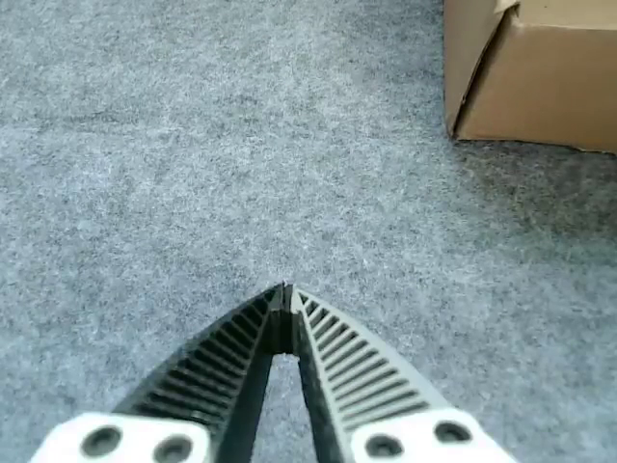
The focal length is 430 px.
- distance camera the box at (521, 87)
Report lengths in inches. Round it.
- approximately 6 inches
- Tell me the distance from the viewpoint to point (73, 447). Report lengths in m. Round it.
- approximately 0.07 meters
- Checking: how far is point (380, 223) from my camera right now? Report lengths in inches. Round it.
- approximately 6 inches
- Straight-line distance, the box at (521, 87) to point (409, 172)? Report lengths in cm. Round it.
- approximately 5 centimeters
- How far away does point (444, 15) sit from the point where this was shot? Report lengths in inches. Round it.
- approximately 8 inches
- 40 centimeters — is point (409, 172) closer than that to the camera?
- yes
